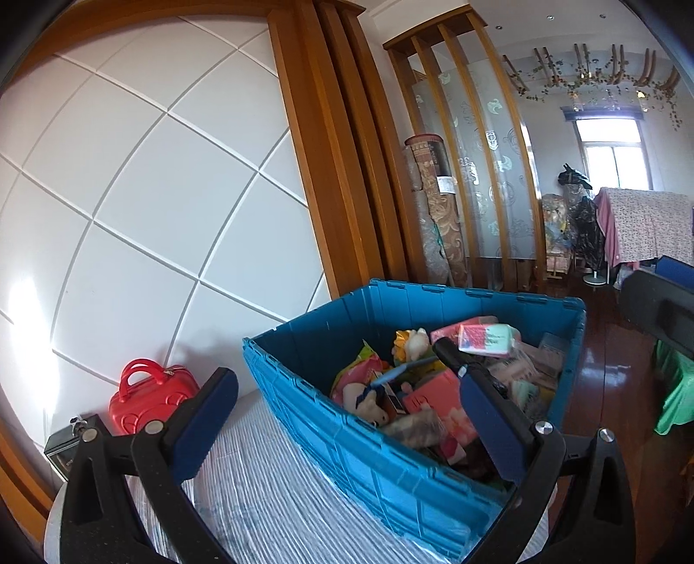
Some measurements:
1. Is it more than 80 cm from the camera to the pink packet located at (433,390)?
no
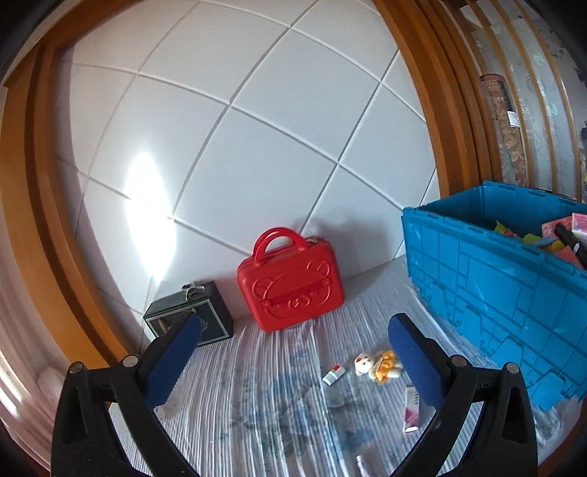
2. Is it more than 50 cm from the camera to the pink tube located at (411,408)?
no
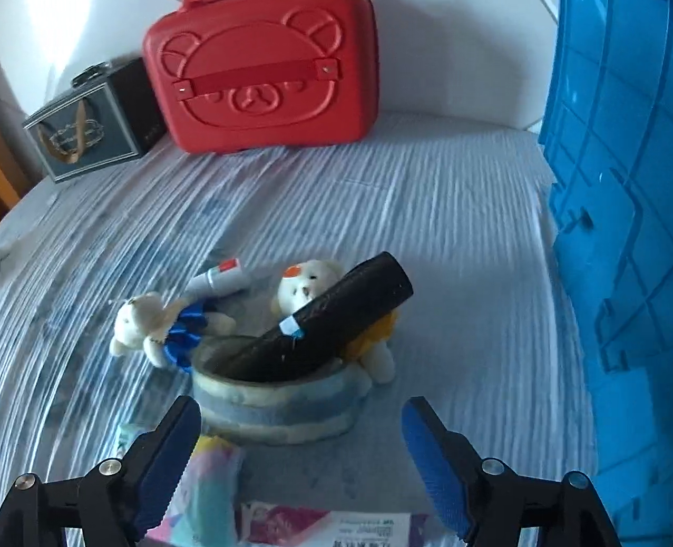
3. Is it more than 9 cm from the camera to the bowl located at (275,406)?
yes
